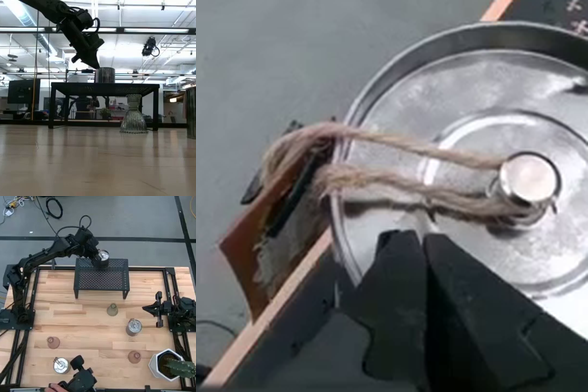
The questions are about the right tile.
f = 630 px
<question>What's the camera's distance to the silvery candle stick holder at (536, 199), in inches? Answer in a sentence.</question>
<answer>From where the picture was taken, the silvery candle stick holder at (536, 199) is about 5.2 in away.</answer>
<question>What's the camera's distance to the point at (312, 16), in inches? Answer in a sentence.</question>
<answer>From where the picture was taken, the point at (312, 16) is about 57.1 in away.</answer>
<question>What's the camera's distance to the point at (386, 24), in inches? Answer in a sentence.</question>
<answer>From where the picture was taken, the point at (386, 24) is about 57.2 in away.</answer>
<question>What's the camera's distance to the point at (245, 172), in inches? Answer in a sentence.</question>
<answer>From where the picture was taken, the point at (245, 172) is about 50.7 in away.</answer>
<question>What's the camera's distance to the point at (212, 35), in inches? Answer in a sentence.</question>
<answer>From where the picture was taken, the point at (212, 35) is about 55.6 in away.</answer>
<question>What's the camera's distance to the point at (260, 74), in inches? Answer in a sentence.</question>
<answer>From where the picture was taken, the point at (260, 74) is about 54.4 in away.</answer>
